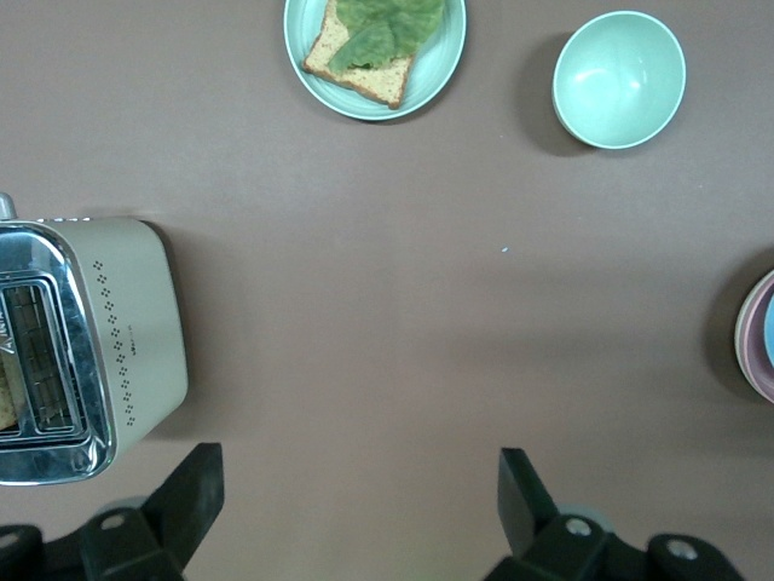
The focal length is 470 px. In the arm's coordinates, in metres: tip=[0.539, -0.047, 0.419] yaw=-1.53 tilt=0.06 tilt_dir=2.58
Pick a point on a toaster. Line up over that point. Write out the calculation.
Toaster: pixel (110, 344)
Where the gripper would land: (394, 298)
Offset right in the picture ≈ -0.268 m
Offset up in the picture ≈ -0.018 m
Picture right, in the arm's axes = (cos(yaw), sin(yaw)) = (cos(-1.53), sin(-1.53)) = (0.041, -0.999)
Picture up, in the arm's axes = (-sin(yaw), cos(yaw)) = (0.999, 0.041)
Move = offset right * picture right + offset up * picture up = -0.268 * (0.041, -0.999) + (-0.018) * (0.999, 0.041) = (-0.029, 0.267) m
New position = tip + move = (0.539, -0.047) + (-0.029, 0.267) = (0.510, 0.220) m
Distance to move = sqrt((-0.029)^2 + 0.267^2) = 0.269 m
Lined up already (within 0.02 m)? 0.269 >= 0.02, so no
